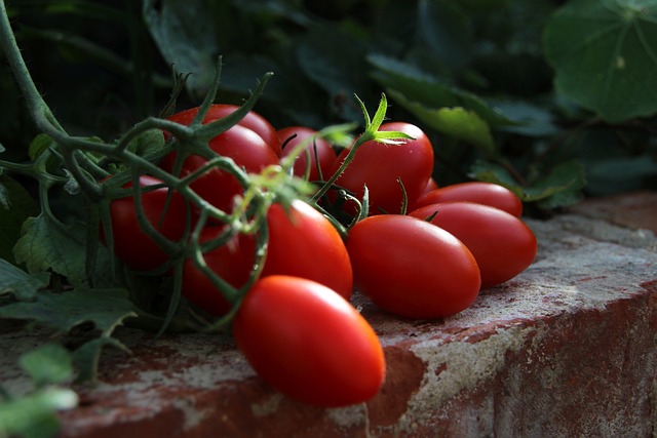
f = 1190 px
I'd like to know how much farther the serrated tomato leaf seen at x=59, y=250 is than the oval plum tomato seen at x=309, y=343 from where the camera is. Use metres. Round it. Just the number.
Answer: 0.08
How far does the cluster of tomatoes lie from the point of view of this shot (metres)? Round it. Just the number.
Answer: 0.42
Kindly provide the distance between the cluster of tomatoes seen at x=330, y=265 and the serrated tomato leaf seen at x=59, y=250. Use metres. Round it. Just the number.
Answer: 0.11
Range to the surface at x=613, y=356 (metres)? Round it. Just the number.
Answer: 0.49
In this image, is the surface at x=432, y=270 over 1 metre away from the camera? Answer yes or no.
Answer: no
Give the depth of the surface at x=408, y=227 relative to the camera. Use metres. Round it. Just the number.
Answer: 0.45
